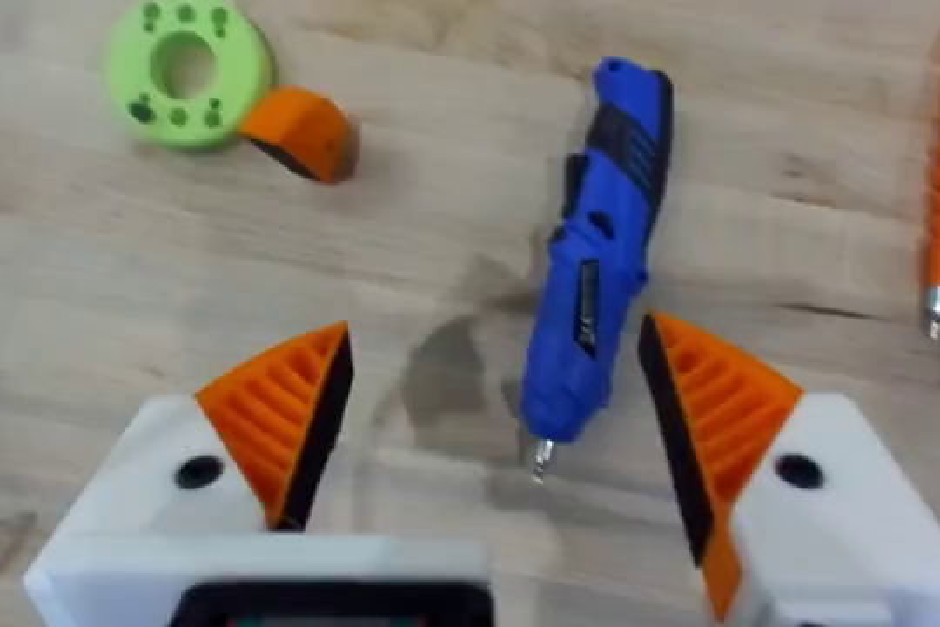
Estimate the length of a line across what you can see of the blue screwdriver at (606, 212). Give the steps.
True size ≈ 20.1 cm
Endpoints: (561, 443), (636, 66)
Size in the image = √((636 − 561)² + (443 − 66)²) = 384 px
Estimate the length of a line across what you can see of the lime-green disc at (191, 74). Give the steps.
True size ≈ 9.1 cm
Endpoints: (105, 74), (270, 74)
Size in the image = 270 − 105 = 165 px
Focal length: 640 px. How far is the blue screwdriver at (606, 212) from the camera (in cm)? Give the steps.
Depth = focal length × true size ÷ size in the image = 640 × 20.1 ÷ 384 = 33.5 cm
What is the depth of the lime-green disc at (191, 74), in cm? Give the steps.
Depth = focal length × true size ÷ size in the image = 640 × 9.1 ÷ 165 = 35.3 cm
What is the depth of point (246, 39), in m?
0.354
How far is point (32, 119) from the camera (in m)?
0.377
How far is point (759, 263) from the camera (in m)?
0.365
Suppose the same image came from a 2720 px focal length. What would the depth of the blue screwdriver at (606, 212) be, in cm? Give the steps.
Depth = focal length × true size ÷ size in the image = 2720 × 20.1 ÷ 384 = 142.4 cm
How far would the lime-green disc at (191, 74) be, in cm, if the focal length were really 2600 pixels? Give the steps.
Depth = focal length × true size ÷ size in the image = 2600 × 9.1 ÷ 165 = 143.4 cm
